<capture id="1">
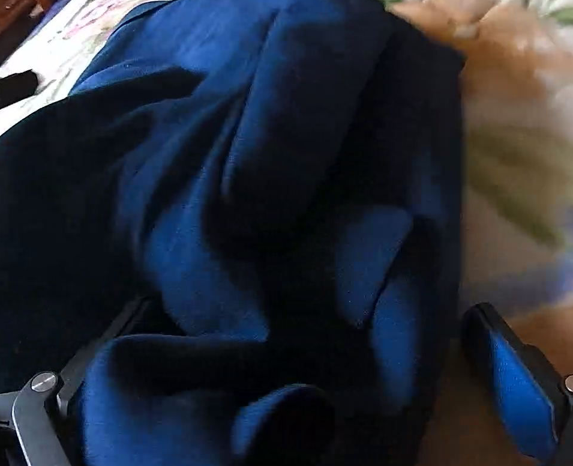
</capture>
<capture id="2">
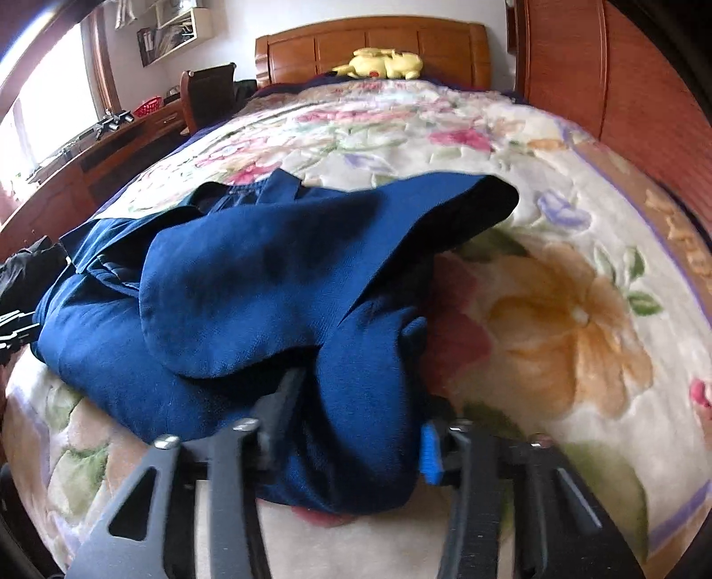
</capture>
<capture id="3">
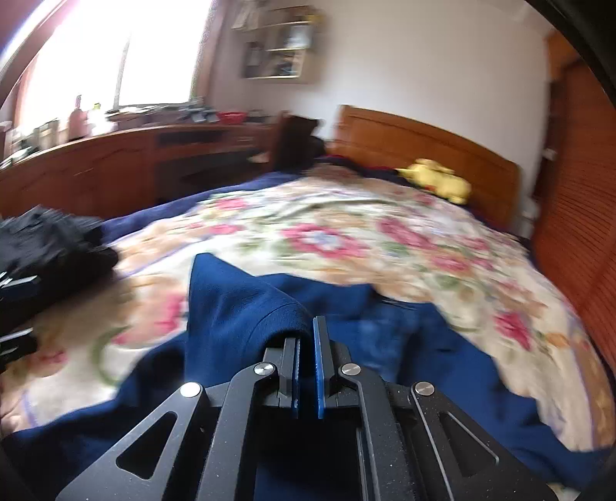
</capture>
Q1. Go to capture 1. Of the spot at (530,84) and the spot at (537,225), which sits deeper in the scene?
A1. the spot at (530,84)

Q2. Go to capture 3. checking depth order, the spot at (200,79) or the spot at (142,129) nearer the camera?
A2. the spot at (142,129)

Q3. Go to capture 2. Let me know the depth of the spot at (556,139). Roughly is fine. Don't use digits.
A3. three hundred ninety-six millimetres

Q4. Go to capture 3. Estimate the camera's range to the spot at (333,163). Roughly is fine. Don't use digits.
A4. one thousand four hundred ninety-nine millimetres

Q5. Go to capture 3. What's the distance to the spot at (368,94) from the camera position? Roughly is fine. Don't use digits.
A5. one thousand four hundred fifty-nine millimetres

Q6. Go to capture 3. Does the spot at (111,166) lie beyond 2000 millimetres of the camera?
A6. no

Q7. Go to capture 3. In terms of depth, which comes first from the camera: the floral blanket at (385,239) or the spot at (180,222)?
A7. the spot at (180,222)

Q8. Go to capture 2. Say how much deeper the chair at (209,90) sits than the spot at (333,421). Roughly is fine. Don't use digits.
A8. eight hundred forty-eight millimetres

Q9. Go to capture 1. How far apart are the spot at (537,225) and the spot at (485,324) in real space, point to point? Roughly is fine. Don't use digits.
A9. sixty-eight millimetres

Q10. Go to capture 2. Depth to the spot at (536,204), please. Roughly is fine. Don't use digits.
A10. two hundred sixty-two millimetres

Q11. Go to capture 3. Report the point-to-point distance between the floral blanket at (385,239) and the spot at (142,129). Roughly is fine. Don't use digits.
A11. one thousand one hundred seventy-four millimetres

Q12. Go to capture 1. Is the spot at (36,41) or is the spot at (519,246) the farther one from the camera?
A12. the spot at (36,41)

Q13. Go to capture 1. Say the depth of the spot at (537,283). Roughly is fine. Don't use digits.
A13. one hundred twenty-six millimetres

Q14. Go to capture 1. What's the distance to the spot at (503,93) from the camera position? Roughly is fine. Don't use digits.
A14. one hundred eighty-three millimetres

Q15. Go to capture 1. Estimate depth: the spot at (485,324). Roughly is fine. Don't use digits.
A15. one hundred two millimetres

